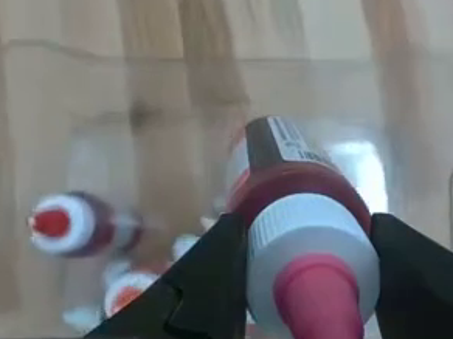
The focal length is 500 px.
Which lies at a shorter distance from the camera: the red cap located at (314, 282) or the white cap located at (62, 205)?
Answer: the red cap
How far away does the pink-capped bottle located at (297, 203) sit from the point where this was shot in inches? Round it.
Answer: 4 inches
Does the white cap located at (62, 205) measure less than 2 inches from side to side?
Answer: yep
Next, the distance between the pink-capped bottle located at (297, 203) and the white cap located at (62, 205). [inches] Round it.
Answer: 7 inches
